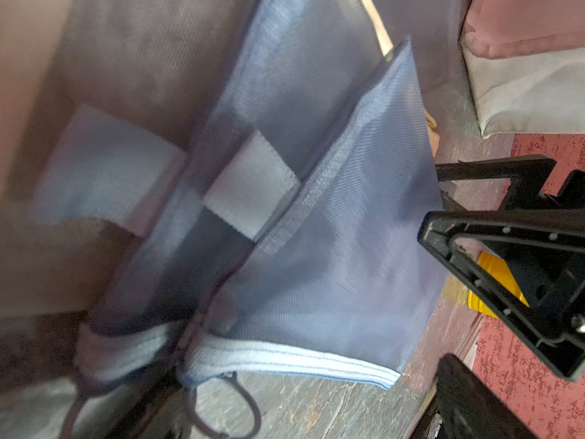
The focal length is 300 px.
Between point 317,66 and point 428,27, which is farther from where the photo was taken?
point 428,27

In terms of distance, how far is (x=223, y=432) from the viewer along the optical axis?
4.95 inches

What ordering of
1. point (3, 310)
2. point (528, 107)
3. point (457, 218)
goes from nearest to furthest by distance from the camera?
point (3, 310), point (457, 218), point (528, 107)

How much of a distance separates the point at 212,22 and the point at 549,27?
25.1cm

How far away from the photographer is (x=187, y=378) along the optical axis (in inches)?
3.44

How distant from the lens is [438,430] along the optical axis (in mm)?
383

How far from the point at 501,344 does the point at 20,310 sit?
771 millimetres

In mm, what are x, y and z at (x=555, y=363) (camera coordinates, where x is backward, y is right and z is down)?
(-117, 108, 55)

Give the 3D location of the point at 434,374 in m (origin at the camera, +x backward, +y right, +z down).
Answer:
(-0.392, 0.188, 0.190)

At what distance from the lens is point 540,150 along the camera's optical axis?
515mm

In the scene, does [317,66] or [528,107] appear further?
[528,107]

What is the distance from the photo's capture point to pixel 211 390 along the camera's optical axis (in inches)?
4.67

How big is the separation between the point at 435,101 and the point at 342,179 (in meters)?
0.150

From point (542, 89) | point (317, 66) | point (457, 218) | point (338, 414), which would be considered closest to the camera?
point (317, 66)

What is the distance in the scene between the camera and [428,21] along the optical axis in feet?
0.574

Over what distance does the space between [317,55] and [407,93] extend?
0.050m

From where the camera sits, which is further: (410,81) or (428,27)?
(428,27)

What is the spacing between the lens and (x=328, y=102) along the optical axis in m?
0.105

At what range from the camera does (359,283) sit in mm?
148

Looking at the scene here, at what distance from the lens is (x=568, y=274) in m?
0.116

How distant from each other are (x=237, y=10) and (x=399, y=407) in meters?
0.345

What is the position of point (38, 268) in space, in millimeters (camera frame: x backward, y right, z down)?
(-69, -53, 9)

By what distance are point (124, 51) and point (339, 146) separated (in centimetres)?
6.6
